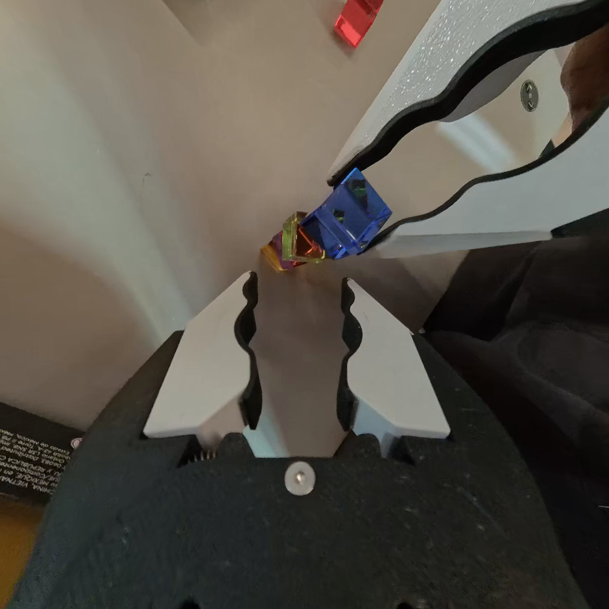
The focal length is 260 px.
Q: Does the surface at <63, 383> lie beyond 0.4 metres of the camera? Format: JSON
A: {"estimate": false}
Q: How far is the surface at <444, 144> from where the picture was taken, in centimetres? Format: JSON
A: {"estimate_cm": 26.6}
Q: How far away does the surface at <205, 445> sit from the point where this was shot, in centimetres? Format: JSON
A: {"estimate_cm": 6.4}
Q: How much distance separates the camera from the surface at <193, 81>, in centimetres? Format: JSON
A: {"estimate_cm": 17.9}
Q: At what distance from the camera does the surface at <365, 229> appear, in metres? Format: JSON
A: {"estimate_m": 0.105}
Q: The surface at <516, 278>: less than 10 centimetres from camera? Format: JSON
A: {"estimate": false}
